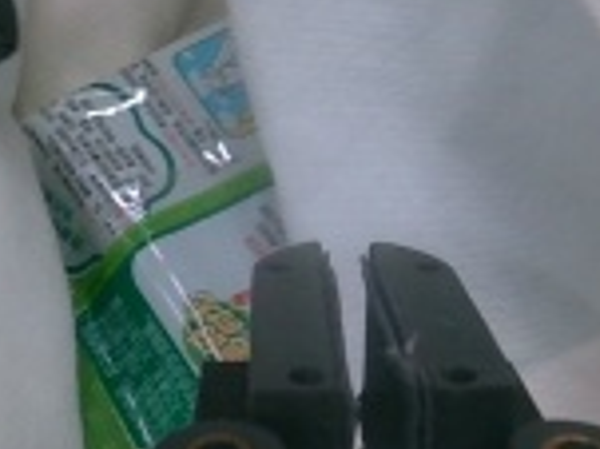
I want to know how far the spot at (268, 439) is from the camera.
0.069 metres
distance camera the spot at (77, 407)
0.172 metres
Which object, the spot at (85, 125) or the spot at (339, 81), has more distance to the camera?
the spot at (85, 125)
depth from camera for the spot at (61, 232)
0.191 metres
